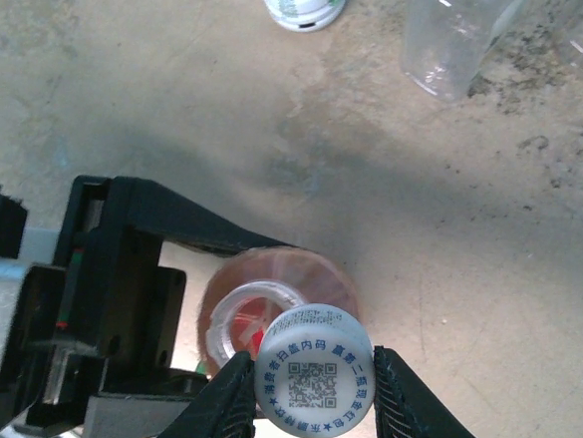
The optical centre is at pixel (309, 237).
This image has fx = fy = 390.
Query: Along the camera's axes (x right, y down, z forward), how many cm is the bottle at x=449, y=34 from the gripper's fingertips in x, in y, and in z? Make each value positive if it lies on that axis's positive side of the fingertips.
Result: [8.2, -15.3, 13.4]
